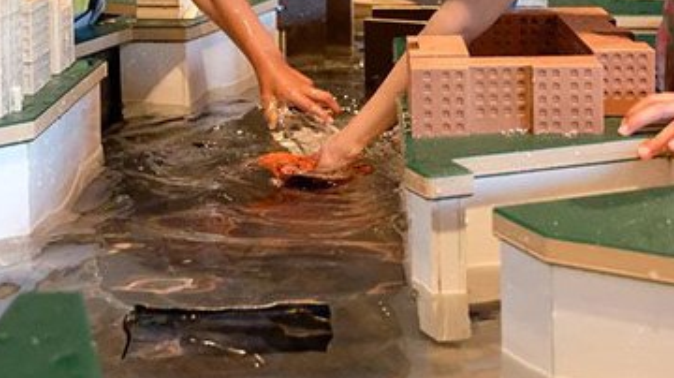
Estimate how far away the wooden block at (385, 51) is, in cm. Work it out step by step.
Edge pixels: (432, 8), (365, 96)
Real span ≈ 23.5 cm
Span in pixels = √((432 - 365)² + (96 - 8)²) = 111 px
Focal length ≈ 1430 px
Distance = focal length · real span / span in pixels = 1430 · 23.5 / 111 = 302.7 cm
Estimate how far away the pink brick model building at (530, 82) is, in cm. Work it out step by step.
Edge pixels: (409, 74), (654, 69)
Real span ≈ 32.6 cm
Span in pixels = √((654 - 409)² + (74 - 69)²) = 245 px
Distance = focal length · real span / span in pixels = 1430 · 32.6 / 245 = 190.3 cm
